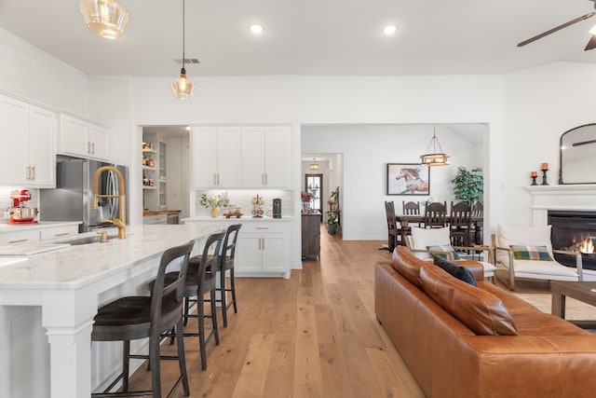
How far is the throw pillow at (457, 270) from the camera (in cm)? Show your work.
Edges: (433, 261), (476, 280)
True size: about 31.6 cm
Size in pixels = sqrt((476 - 433)^2 + (280 - 261)^2) = 47 px
Focal length: about 320 px
Depth = focal length * true size / size in pixels = 320 * 31.6 / 47 = 215.1 cm
